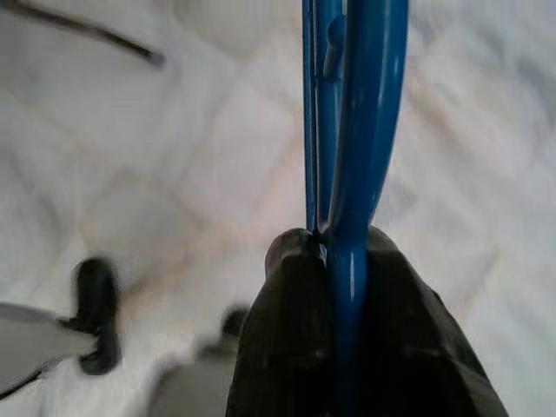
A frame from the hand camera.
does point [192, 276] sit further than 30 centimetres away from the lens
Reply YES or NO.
YES
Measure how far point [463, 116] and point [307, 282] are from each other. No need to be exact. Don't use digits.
seventy-three centimetres
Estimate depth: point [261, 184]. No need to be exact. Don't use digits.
sixty-five centimetres
